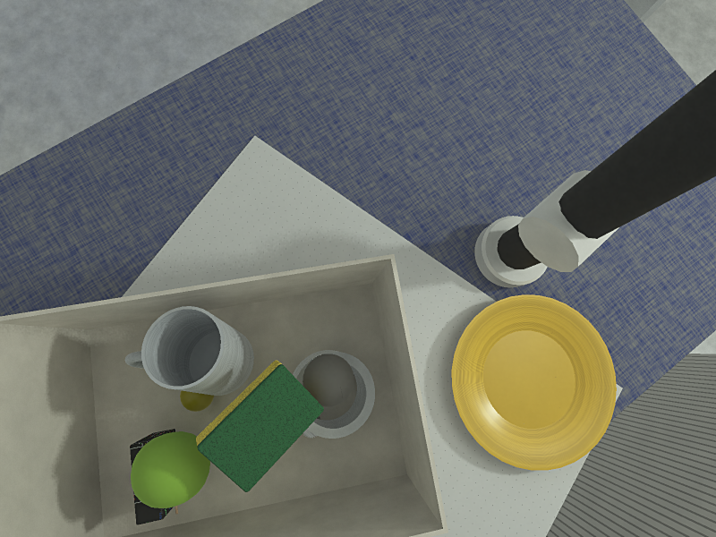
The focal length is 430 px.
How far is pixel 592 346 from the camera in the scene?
1.923 ft

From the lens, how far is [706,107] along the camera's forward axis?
0.832ft

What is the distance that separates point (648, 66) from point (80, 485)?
0.996 m

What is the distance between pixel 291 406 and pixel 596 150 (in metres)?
0.590

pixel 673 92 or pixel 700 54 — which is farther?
pixel 700 54

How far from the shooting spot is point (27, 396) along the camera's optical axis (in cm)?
41.7

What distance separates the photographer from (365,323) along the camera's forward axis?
1.899 ft

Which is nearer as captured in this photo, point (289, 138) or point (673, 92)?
point (289, 138)

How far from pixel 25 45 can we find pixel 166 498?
70.24 inches

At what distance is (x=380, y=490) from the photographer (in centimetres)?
51.0

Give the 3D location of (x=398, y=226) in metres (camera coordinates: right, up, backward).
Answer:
(0.058, 0.060, -0.612)

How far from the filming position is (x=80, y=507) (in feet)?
1.552

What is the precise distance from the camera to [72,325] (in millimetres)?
485

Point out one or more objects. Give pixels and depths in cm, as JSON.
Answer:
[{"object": "sponge", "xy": [259, 426], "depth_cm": 40.5}, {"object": "mug", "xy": [194, 353], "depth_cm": 52.2}, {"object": "plate", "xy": [533, 382], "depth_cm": 58.2}]

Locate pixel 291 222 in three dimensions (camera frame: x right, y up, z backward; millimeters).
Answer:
(-94, 65, -599)

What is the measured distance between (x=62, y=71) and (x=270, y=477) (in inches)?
64.56

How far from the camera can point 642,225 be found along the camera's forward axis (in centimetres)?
64.4

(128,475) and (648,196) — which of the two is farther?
(128,475)
